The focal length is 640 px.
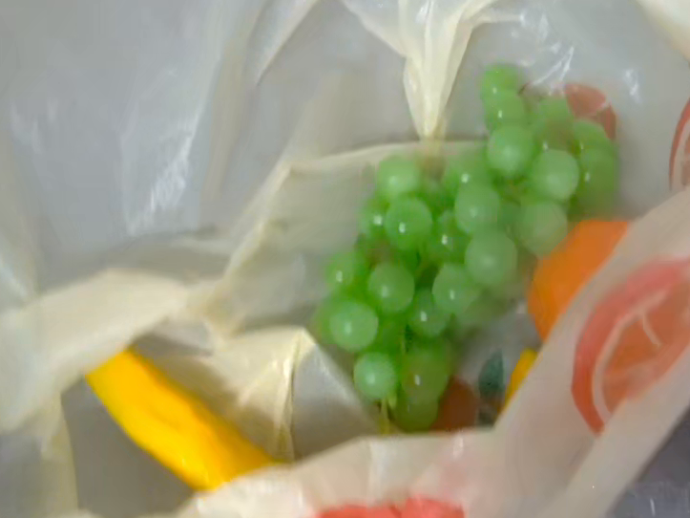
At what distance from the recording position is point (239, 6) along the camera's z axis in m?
0.260

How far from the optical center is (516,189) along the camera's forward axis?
0.245m

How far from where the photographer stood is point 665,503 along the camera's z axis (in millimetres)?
236

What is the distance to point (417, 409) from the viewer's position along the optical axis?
24.0cm

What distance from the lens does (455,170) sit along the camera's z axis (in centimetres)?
25.8

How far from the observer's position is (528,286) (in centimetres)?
24.0

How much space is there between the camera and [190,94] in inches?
10.50

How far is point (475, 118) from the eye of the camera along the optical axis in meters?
0.287

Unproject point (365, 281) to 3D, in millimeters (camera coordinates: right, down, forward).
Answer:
(9, 9, 256)

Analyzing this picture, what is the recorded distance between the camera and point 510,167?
24.3 cm

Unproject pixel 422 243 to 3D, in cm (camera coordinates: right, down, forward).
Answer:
(3.1, -0.5, 25.3)

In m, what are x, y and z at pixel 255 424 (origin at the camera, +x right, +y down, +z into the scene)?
(-0.034, 0.060, 0.245)
